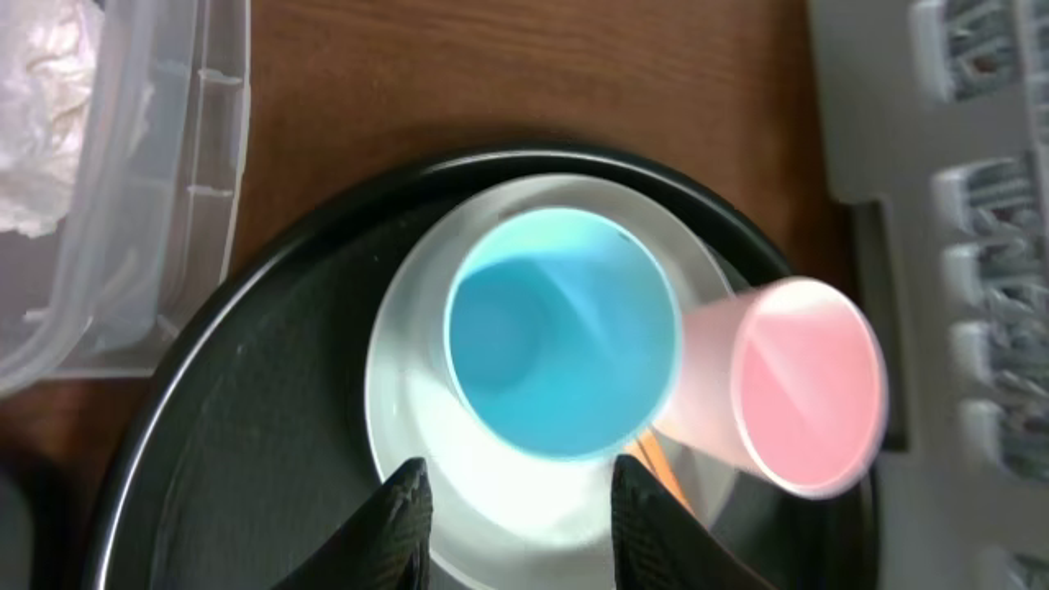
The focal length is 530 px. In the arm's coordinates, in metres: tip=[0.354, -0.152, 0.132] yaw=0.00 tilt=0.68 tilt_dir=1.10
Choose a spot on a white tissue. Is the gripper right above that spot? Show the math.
White tissue: at (45, 115)
Spot straight below the gripper: (410, 419)
Gap right in the picture ≈ -0.119 m
Gap up in the picture ≈ 0.094 m
Picture right, in the arm's axes = (cos(yaw), sin(yaw)) = (cos(0.00), sin(0.00)) = (1.000, 0.000)
Picture up, in the arm's axes = (-sin(yaw), cos(yaw)) = (0.000, 1.000)
Move = gap right × picture right + gap up × picture up = -0.119 × (1.000, 0.000) + 0.094 × (0.000, 1.000) = (-0.119, 0.094) m
Target = tip + move = (0.354, -0.152) + (-0.119, 0.094) = (0.235, -0.058) m
Length of the move = √((-0.119)² + 0.094²) = 0.152 m
Lined up (within 0.02 m)? 0.152 ≥ 0.02, so no
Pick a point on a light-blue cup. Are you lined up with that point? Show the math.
Light-blue cup: at (563, 317)
Spot straight below the gripper: (410, 419)
Gap right in the picture ≈ 0.068 m
Gap up in the picture ≈ 0.045 m
Picture right, in the arm's axes = (cos(yaw), sin(yaw)) = (cos(0.00), sin(0.00)) = (1.000, 0.000)
Picture up, in the arm's axes = (-sin(yaw), cos(yaw)) = (0.000, 1.000)
Move = gap right × picture right + gap up × picture up = 0.068 × (1.000, 0.000) + 0.045 × (0.000, 1.000) = (0.068, 0.045) m
Target = tip + move = (0.354, -0.152) + (0.068, 0.045) = (0.422, -0.107) m
Length of the move = √(0.068² + 0.045²) = 0.082 m
Lined up (within 0.02 m)? 0.082 ≥ 0.02, so no
